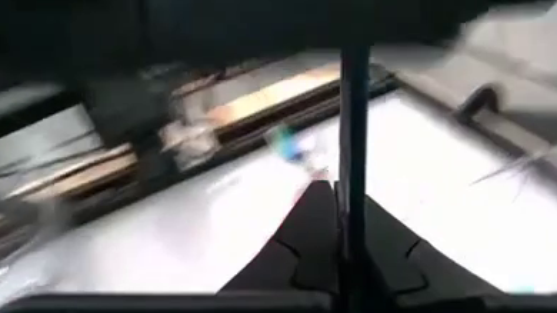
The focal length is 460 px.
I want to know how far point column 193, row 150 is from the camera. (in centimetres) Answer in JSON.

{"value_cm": 66}

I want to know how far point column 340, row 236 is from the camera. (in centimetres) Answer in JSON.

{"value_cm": 8}

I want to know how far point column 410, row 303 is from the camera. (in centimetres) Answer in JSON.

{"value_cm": 6}

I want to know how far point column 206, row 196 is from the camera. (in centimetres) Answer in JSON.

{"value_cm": 60}

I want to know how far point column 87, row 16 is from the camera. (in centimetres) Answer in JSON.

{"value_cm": 6}

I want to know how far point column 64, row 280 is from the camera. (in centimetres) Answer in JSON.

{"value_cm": 54}

